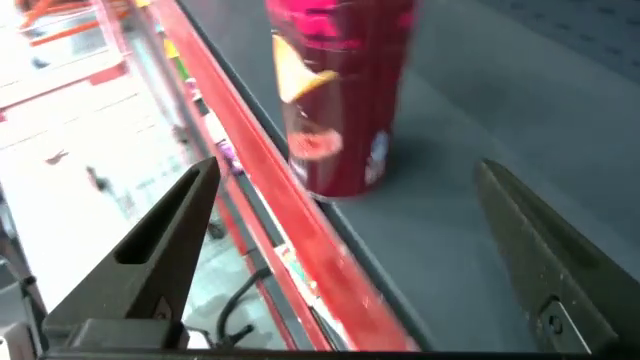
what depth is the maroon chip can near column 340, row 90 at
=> It's roughly 148 millimeters from the lens.
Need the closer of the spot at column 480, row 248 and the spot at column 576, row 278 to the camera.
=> The closer one is the spot at column 576, row 278.
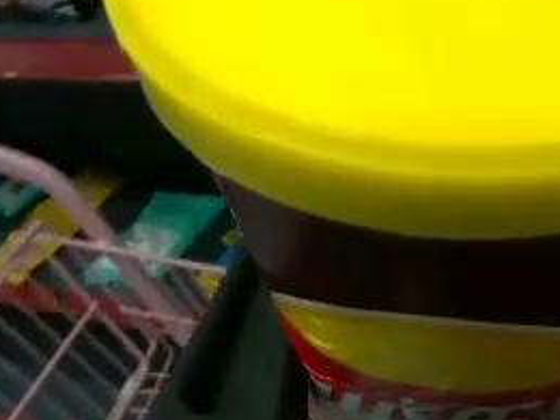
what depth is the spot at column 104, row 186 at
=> It's roughly 1276 millimeters from the lens.
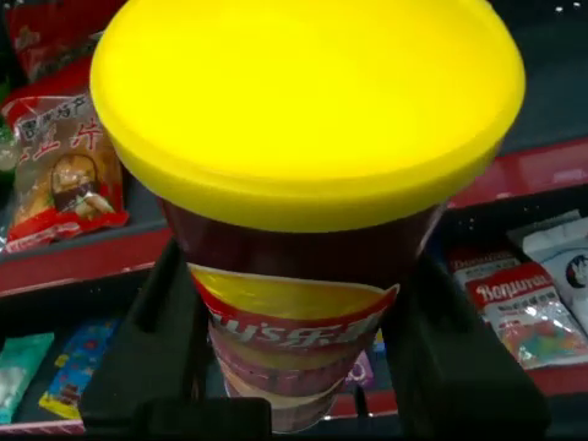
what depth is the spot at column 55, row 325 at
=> It's roughly 920 millimeters from the lens.
